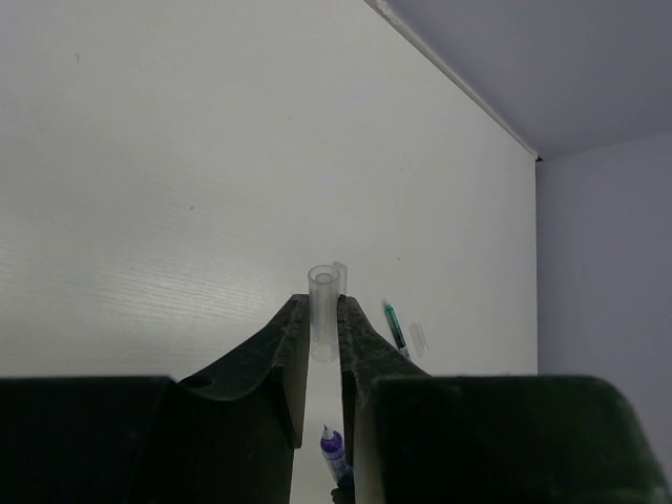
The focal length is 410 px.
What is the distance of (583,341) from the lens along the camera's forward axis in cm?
78.9

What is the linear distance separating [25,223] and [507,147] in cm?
76.5

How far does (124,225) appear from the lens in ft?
0.966

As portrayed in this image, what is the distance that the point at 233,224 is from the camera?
0.356 m

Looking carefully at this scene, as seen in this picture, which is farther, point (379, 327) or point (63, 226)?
point (379, 327)

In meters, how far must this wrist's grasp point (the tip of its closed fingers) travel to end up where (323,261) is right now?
0.277

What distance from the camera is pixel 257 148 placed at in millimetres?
381

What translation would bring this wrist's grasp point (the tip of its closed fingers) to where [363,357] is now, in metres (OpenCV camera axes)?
(0.011, 0.005, -0.062)

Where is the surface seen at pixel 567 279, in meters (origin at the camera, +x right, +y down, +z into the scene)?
(0.467, 0.045, 0.834)

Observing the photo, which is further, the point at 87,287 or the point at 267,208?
the point at 267,208

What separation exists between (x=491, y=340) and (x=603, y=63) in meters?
0.461

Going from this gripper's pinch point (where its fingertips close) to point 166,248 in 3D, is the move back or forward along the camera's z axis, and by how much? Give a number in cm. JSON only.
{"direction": "forward", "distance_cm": 16.5}

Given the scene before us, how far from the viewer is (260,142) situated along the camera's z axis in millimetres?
385

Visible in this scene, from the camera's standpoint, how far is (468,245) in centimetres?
64.4

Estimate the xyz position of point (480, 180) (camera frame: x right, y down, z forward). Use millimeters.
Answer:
(238, -131, 690)

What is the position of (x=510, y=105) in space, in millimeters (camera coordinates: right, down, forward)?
(315, -280, 749)

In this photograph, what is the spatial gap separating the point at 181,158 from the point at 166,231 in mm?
62

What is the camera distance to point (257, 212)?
375 millimetres

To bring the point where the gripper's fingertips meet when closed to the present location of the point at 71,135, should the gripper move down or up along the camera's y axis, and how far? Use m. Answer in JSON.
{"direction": "up", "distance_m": 0.099}

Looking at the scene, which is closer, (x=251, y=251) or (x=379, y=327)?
(x=251, y=251)

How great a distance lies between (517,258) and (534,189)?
0.634 ft

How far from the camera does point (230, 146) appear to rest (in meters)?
0.362

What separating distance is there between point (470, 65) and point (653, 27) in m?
0.237

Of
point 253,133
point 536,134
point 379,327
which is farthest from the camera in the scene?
point 536,134

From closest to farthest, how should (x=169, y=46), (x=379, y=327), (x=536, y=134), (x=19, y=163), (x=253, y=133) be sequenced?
(x=19, y=163)
(x=169, y=46)
(x=253, y=133)
(x=379, y=327)
(x=536, y=134)

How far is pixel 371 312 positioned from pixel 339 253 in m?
0.081

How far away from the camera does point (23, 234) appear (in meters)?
0.253
